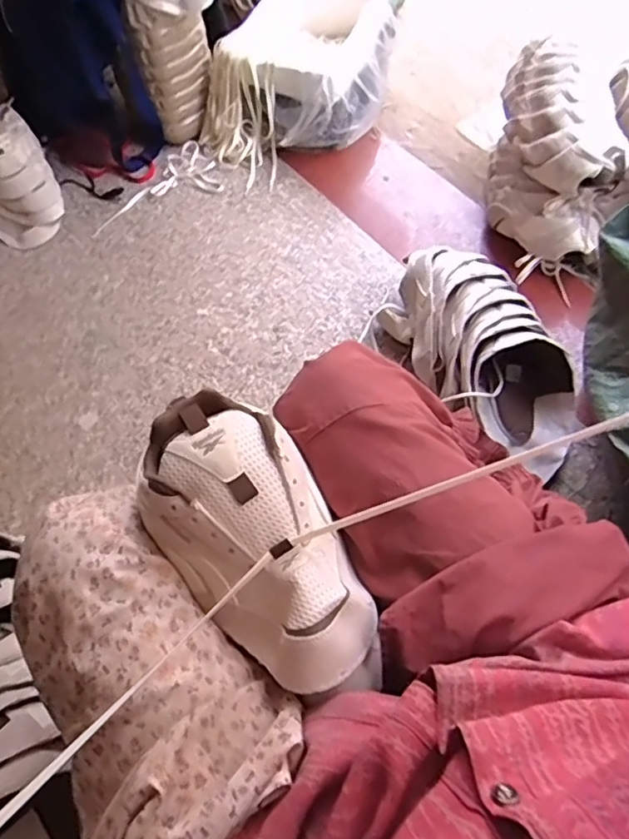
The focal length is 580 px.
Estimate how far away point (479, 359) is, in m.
0.843
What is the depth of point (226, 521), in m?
0.386
